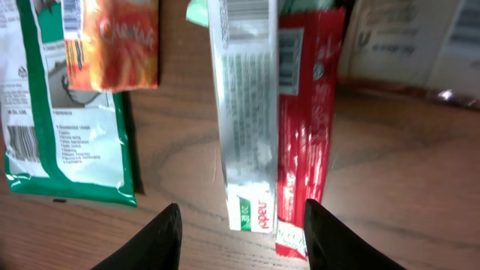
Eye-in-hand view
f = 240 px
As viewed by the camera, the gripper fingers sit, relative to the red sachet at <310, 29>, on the left.
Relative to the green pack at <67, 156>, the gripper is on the right.
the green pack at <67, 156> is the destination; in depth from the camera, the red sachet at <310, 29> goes farther
